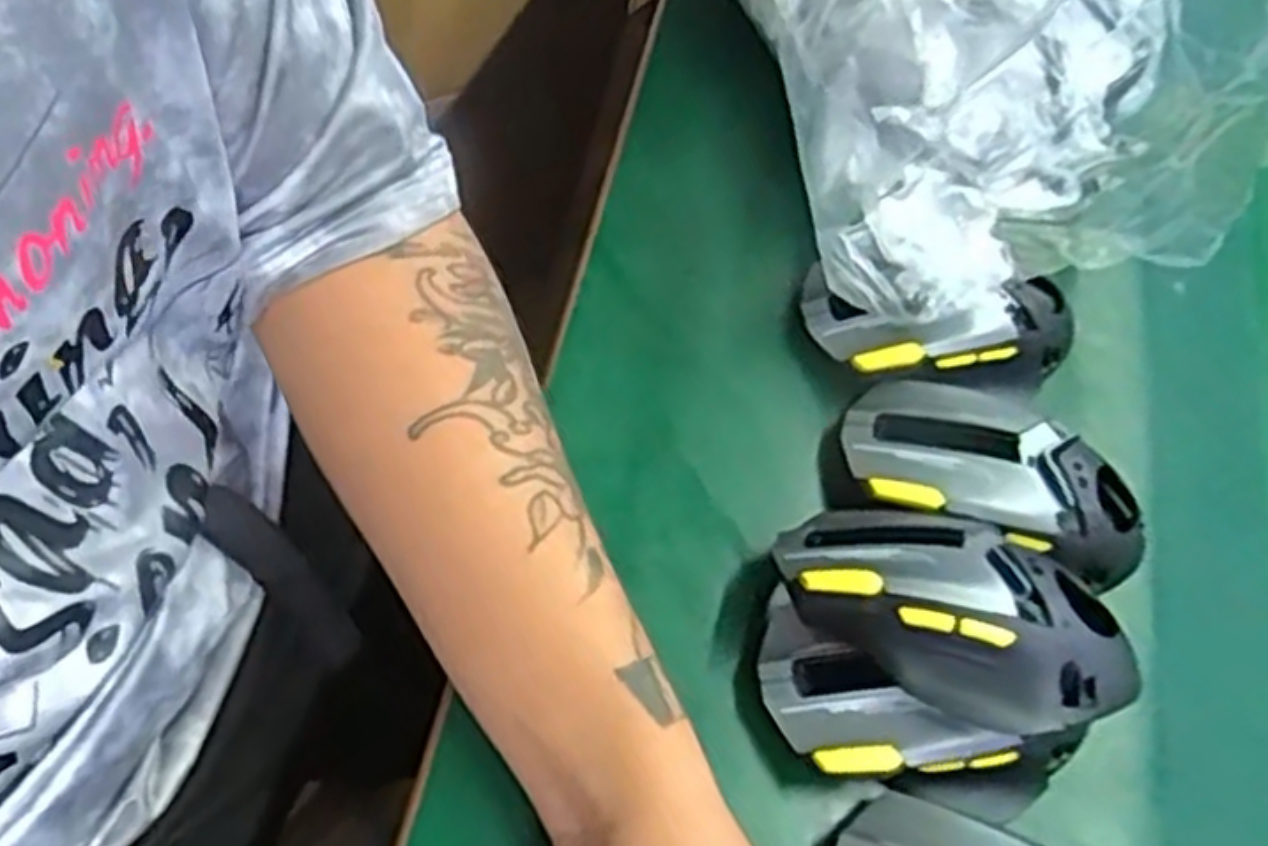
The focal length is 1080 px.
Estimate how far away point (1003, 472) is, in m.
0.41
